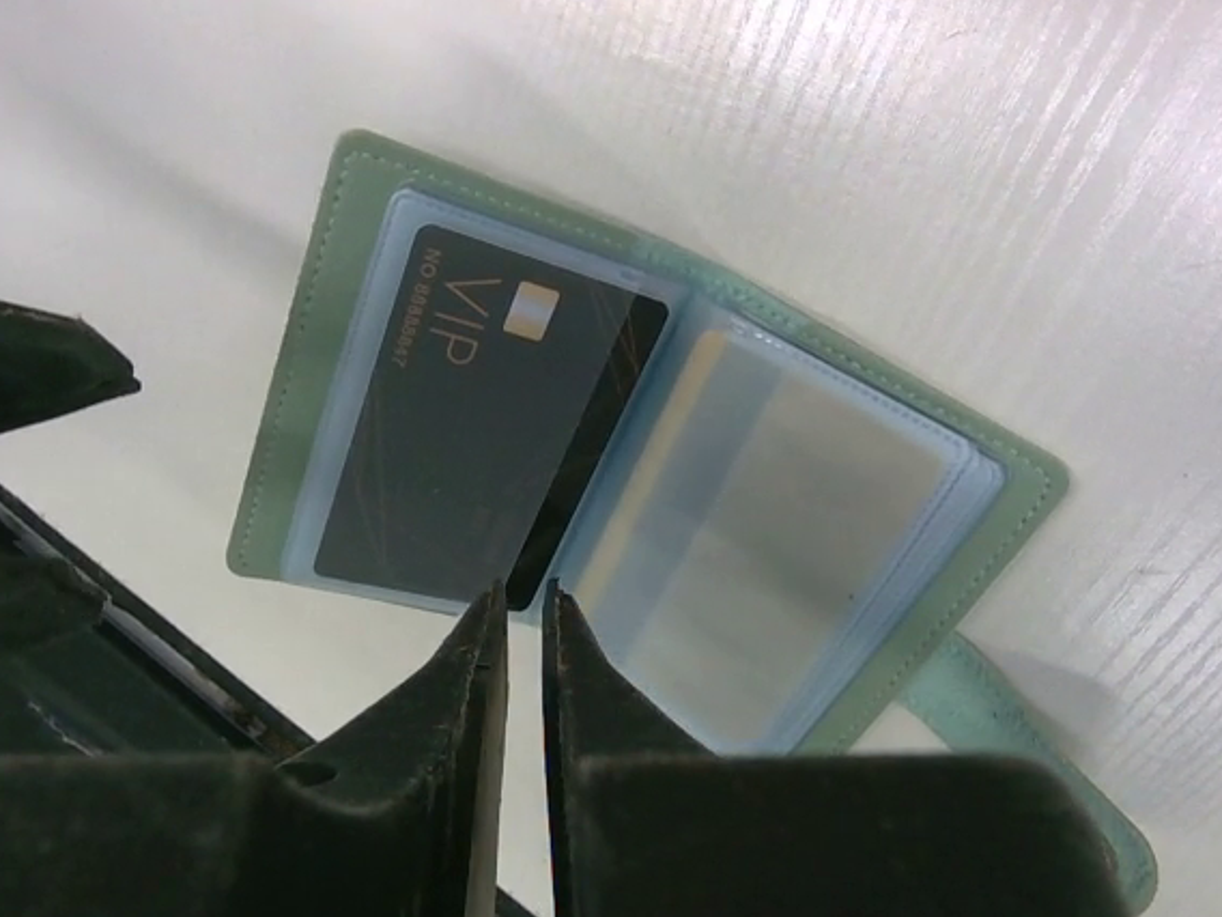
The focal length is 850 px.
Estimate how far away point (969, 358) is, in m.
0.16
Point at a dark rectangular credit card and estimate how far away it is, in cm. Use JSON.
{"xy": [515, 356], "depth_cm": 17.3}
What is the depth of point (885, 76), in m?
0.15
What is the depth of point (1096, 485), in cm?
15.6
